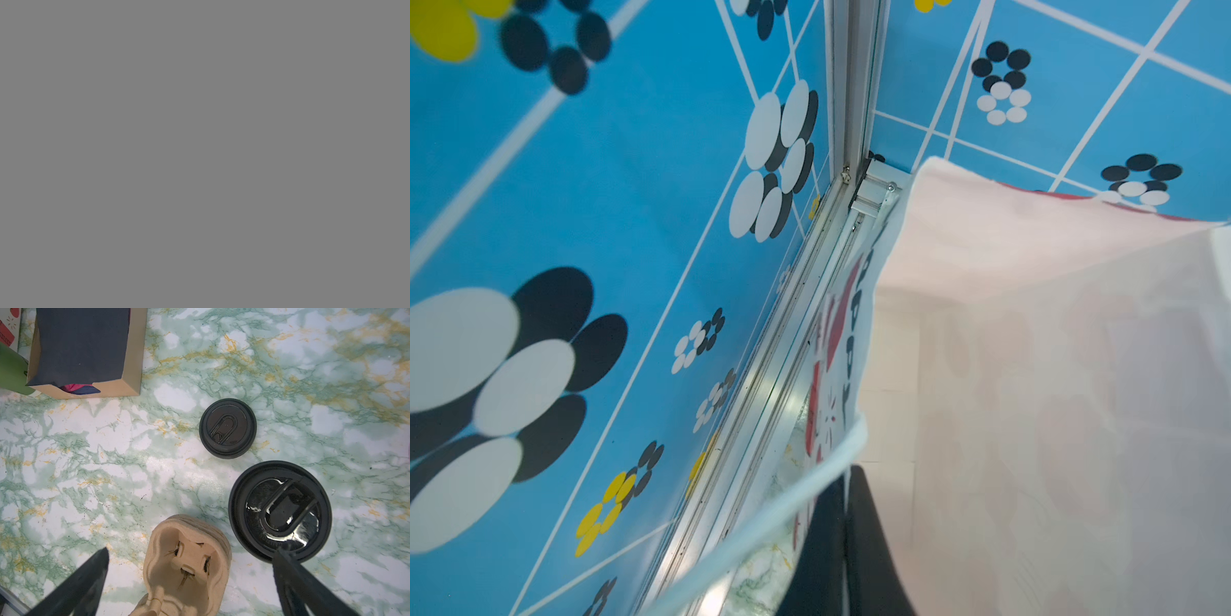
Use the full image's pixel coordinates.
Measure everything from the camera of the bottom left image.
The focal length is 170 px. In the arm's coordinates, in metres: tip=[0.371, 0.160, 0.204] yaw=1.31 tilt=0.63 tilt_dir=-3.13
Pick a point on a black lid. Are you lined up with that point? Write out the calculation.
Black lid: pixel (279, 510)
Going straight down, the gripper lands at: (208, 512)
Gap right in the picture ≈ 0.068 m
Gap up in the picture ≈ 0.019 m
Picture right, in the arm's axes = (cos(yaw), sin(yaw)) = (cos(1.31), sin(1.31)) = (0.258, 0.966)
Picture up, in the arm's axes = (-sin(yaw), cos(yaw)) = (-0.966, 0.258)
Move = gap right * picture right + gap up * picture up = 0.068 * (0.258, 0.966) + 0.019 * (-0.966, 0.258) = (-0.001, 0.071) m
Target = tip + move = (0.371, 0.160) + (-0.001, 0.071) = (0.370, 0.231) m
Length of the move = sqrt((-0.001)^2 + 0.071^2) = 0.071 m
Lined up (within 0.02 m)? 0.071 >= 0.02, so no
